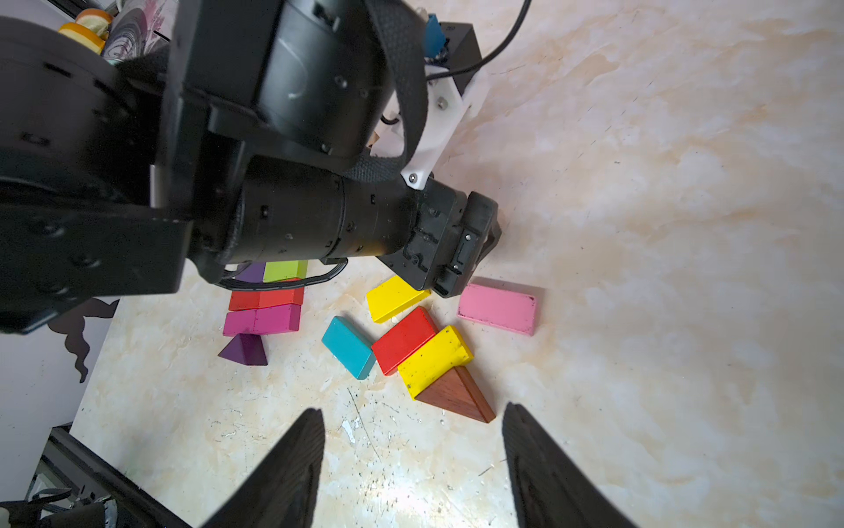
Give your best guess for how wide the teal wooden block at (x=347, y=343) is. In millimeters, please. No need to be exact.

34 mm

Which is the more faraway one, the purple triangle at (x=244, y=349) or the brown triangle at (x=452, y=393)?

The purple triangle

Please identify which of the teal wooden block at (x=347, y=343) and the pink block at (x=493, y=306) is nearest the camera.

The pink block

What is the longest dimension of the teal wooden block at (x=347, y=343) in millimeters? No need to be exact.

64 mm

